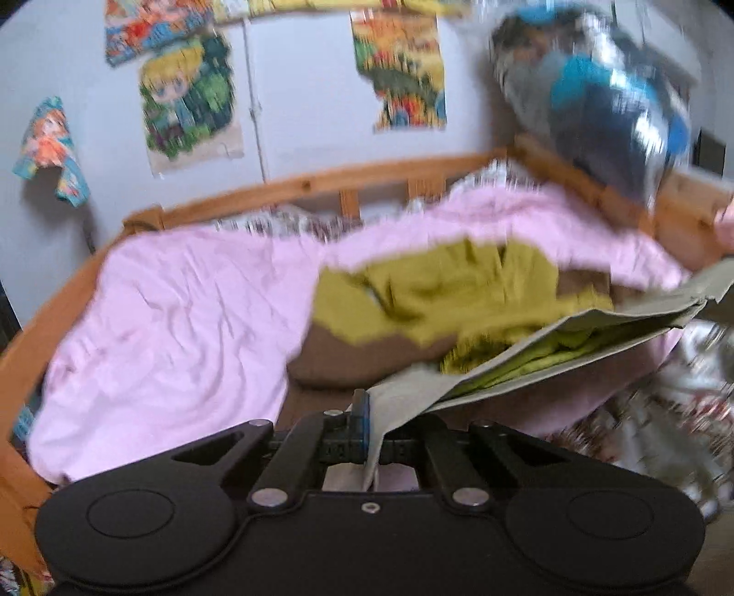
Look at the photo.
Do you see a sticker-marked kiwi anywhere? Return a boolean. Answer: false
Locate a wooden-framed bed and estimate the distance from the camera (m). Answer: (321,184), 0.835 meters
